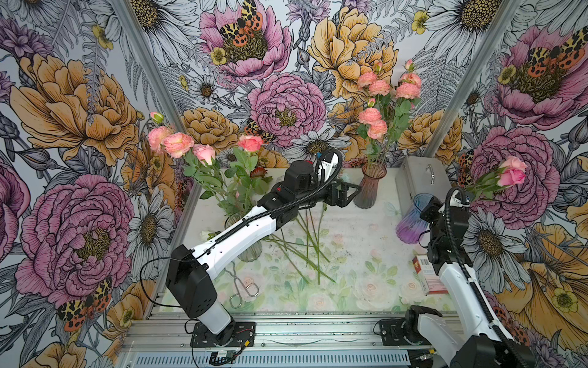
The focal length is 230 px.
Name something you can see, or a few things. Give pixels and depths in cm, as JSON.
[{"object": "pink rose stem bunch", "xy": [198, 159], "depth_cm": 66.7}, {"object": "grey metal box", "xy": [412, 177], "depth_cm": 99.5}, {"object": "metal scissors", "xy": [235, 301], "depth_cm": 82.5}, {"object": "clear glass vase", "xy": [252, 254], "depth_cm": 90.2}, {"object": "dark pink glass vase", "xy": [371, 171], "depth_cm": 98.2}]
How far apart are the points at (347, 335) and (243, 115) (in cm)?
94.4
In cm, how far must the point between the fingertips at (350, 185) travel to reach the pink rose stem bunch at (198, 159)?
45.1
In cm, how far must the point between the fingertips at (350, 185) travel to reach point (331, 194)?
11.0
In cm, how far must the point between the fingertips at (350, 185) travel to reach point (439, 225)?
25.9
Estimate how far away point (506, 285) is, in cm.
76.5
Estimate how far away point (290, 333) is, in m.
0.768
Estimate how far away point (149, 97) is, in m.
0.870
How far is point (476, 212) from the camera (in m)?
0.890
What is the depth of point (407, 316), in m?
0.692
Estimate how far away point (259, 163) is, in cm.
126.1
